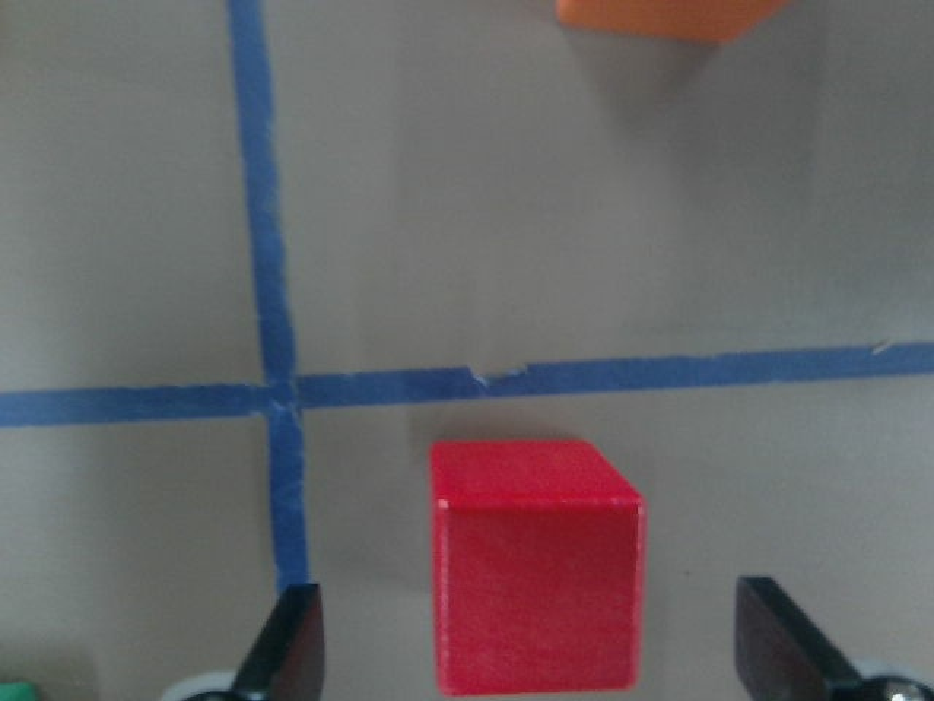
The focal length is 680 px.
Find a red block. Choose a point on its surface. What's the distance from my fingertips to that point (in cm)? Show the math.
Where the fingertips would meet: at (523, 596), depth ≈ 16.0 cm
Red block: at (540, 526), depth ≈ 15.4 cm
Forward = object depth - fingertip depth = 15.4 - 16.0 = -0.6 cm
Right of the fingertips ≈ 0.3 cm
Down from the fingertips ≈ -1.8 cm
Total distance = √(forward² + right² + down²) = √((-0.6)² + 0.3² + (-1.8)²) = 1.9 cm
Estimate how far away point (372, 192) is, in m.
0.186
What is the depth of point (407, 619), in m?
0.206
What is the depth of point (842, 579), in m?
0.216
